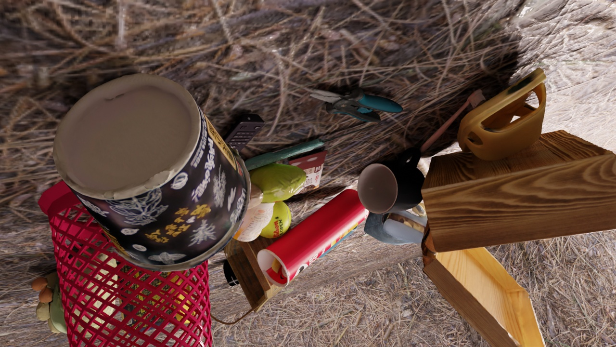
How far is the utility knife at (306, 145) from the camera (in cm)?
55.6
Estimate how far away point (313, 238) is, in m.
0.733
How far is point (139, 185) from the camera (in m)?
0.297
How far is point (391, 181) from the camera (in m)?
0.709
